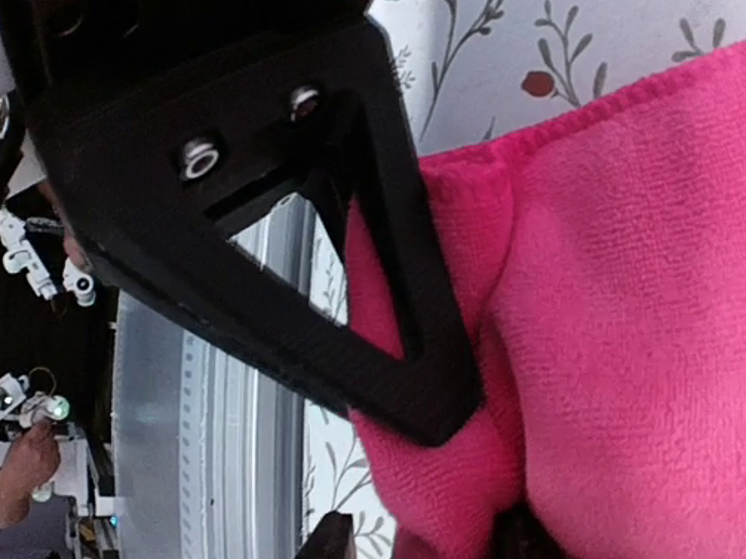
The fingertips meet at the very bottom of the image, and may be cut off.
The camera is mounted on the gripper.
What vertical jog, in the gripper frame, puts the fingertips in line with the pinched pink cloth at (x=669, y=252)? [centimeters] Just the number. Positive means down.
-6.0
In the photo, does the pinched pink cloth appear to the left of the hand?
Nope.
